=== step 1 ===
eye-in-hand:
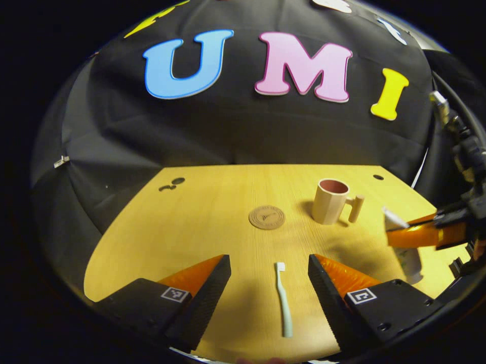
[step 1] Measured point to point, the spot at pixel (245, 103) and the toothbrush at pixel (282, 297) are 0.599 meters apart.
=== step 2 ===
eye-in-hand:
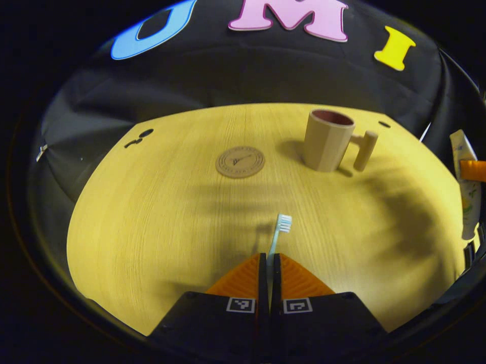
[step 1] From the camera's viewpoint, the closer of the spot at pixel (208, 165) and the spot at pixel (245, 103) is the spot at pixel (245, 103).
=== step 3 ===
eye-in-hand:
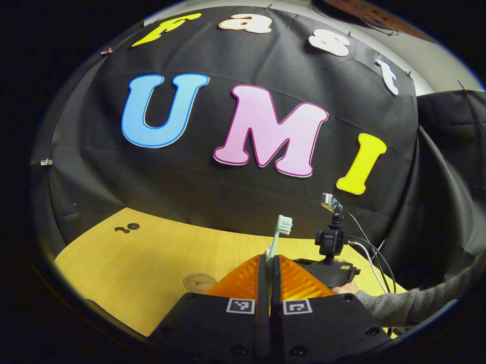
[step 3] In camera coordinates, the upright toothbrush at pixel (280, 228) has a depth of 0.160 meters.
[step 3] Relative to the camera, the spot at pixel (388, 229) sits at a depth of 0.636 meters.
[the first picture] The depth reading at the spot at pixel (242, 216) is 0.409 meters.
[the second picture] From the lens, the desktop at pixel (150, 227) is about 0.221 meters away.
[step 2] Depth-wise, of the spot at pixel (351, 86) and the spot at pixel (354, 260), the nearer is the spot at pixel (354, 260).
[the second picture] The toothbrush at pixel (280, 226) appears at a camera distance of 0.164 meters.
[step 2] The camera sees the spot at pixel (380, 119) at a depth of 0.425 meters.
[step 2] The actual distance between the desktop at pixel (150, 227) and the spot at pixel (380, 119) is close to 0.803 meters.
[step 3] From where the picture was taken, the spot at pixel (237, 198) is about 0.596 meters away.
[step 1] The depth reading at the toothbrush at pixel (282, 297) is 0.195 meters.
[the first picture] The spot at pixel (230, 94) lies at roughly 0.473 meters from the camera.
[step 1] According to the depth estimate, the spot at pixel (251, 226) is 0.375 meters from the camera.
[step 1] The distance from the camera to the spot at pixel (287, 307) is 0.173 meters.
